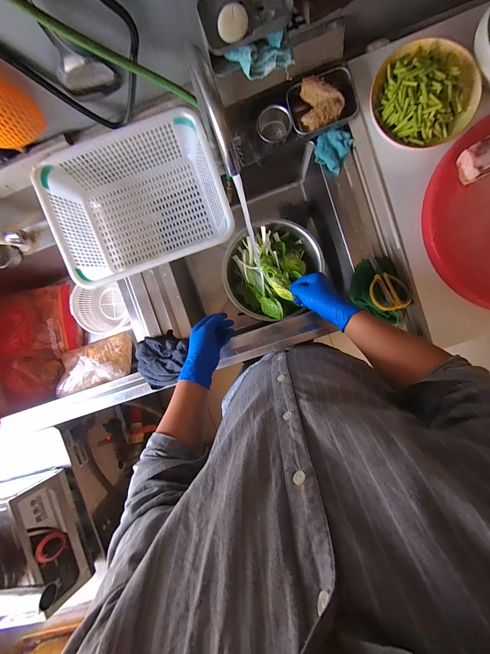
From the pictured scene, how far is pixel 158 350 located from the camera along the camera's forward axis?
63.8cm

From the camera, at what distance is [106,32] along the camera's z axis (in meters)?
0.38

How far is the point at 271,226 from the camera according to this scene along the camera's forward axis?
74.5 cm

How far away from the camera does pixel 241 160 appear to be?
0.58 metres

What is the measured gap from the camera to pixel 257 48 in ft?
1.25

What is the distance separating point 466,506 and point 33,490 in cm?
86.3

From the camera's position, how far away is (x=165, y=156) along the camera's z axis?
0.61 m

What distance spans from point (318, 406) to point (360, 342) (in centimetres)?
18.8

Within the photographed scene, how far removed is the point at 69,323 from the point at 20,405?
0.35 meters

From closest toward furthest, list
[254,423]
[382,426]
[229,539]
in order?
[229,539] < [382,426] < [254,423]

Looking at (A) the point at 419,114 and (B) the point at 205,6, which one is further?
(A) the point at 419,114

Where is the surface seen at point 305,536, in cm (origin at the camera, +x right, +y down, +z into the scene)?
(4.2, 14.5, 17.0)

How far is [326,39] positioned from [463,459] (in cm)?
74.0

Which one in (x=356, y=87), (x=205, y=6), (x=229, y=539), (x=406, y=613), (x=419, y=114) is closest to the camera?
(x=406, y=613)

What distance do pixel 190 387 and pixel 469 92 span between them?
30.53 inches

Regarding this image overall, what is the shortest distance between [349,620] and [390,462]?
95 mm

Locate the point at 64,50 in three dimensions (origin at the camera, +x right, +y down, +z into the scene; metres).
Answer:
(-0.275, -0.420, 0.374)

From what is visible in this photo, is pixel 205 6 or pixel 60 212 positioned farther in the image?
pixel 60 212

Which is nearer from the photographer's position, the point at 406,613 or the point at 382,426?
the point at 406,613

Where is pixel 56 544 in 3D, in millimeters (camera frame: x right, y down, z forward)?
(-473, 546, 616)

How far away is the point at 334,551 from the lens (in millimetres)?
155

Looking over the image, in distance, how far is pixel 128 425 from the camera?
102.1 centimetres

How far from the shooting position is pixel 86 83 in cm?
43.7
